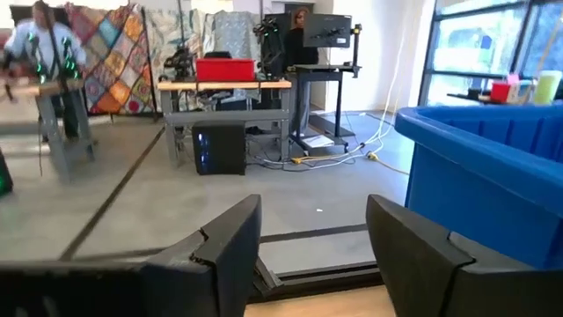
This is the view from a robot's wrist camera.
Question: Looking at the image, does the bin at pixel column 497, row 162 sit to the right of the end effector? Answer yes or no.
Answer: yes

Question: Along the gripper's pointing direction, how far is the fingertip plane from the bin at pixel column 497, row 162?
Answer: Still 4.6 cm.

